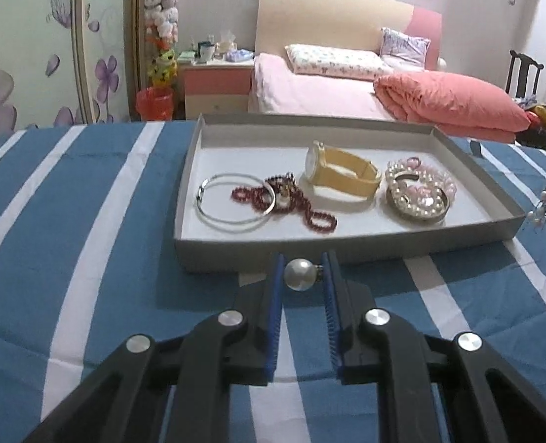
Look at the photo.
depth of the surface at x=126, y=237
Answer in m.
The camera is 0.232 meters from the surface at x=126, y=237.
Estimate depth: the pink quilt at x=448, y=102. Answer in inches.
That's 40.9 inches.
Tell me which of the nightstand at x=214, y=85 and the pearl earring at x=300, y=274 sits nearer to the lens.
It's the pearl earring.
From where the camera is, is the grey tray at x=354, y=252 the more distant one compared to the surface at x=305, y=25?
no
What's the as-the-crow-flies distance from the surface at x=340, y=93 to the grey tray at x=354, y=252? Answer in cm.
approx 143.9 centimeters
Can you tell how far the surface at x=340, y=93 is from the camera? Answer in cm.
Roughly 144.6 centimeters from the viewpoint.
